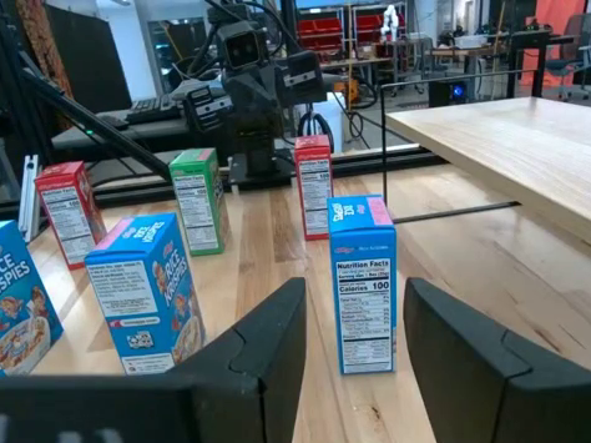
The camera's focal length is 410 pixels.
Q1. Left or right of the gripper: the green box at pixel (193, 167)? Tell me briefly.
A1. From what I can see, left.

Q2. how far do the fingers have to go forward to get to the green box at pixel (193, 167)
(in metres) Tell me briefly.
A2. Close to 0.373 m.

